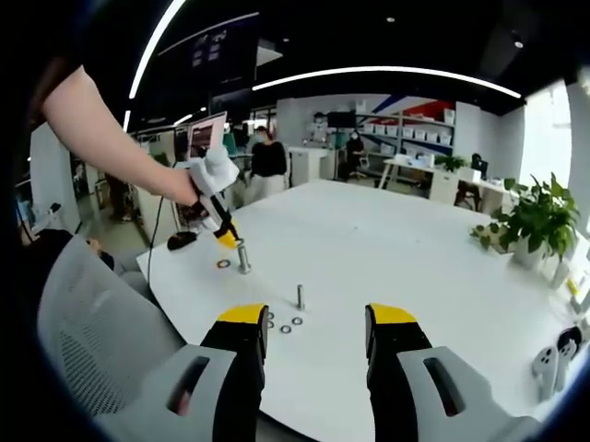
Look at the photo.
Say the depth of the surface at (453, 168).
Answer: Its depth is about 94.8 in.
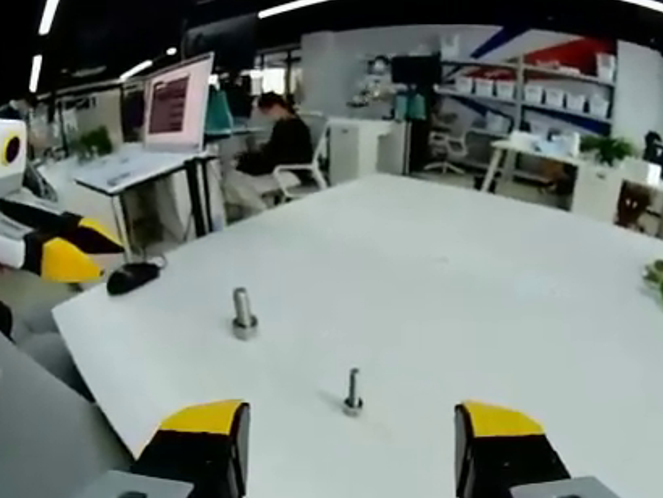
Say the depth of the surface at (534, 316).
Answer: Its depth is about 17.7 in.
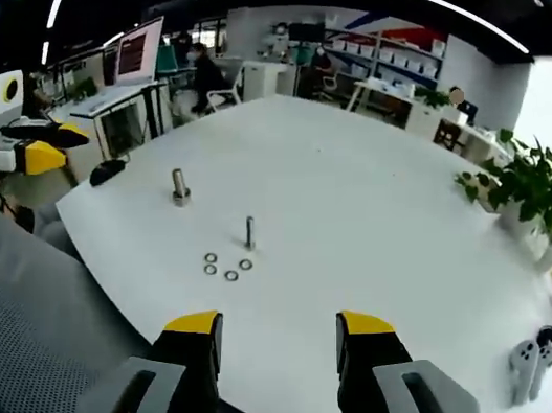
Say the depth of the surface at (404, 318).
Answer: Its depth is about 9.4 in.
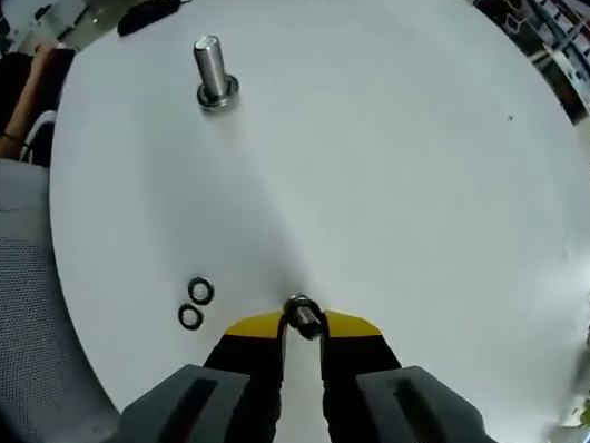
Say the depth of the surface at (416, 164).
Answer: Its depth is about 6.8 in.
